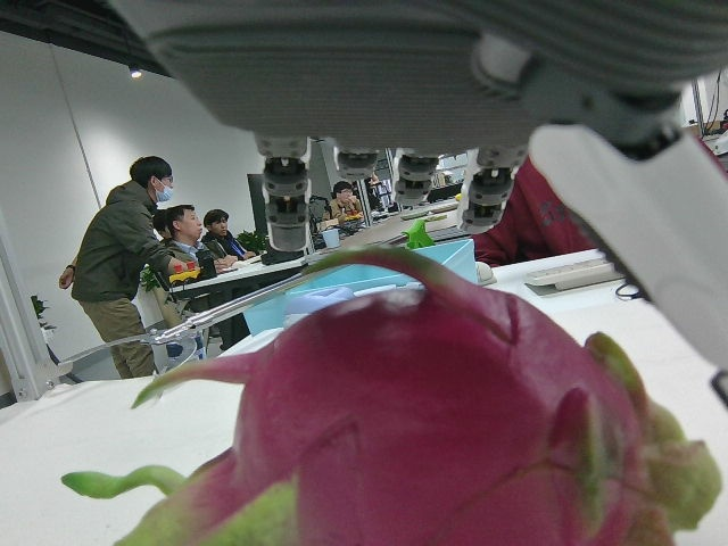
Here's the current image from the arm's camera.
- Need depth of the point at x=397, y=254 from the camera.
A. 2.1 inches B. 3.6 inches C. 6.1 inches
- C.
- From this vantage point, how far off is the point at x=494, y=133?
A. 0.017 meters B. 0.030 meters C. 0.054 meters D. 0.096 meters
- D.
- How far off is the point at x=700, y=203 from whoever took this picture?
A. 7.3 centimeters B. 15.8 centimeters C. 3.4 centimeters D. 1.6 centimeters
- A.
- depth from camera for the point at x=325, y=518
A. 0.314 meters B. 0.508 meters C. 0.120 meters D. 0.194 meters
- C.
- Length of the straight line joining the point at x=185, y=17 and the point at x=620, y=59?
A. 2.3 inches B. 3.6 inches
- A.
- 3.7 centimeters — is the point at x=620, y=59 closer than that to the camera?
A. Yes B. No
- B.
